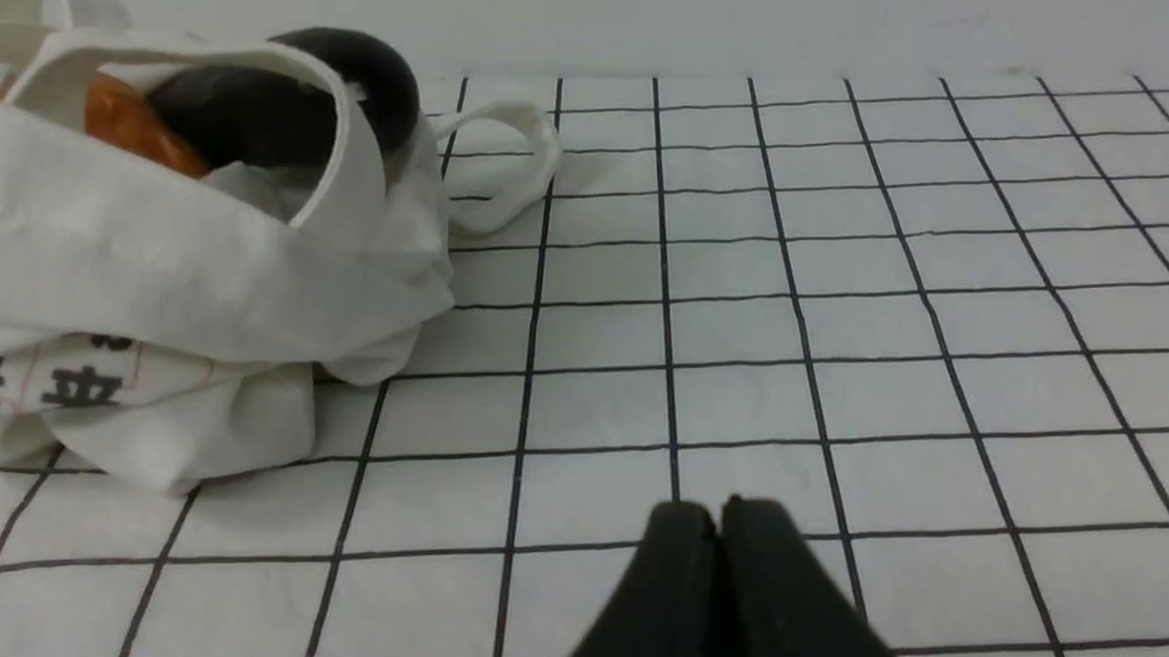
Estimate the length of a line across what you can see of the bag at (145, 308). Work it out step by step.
Real size ≈ 13.2 cm
Edges: (101, 467), (220, 46)
Apparent size = √((220 − 101)² + (467 − 46)²) = 437 px
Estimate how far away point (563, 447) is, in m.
0.372
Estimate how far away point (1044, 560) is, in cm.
33.6
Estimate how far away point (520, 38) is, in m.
0.602
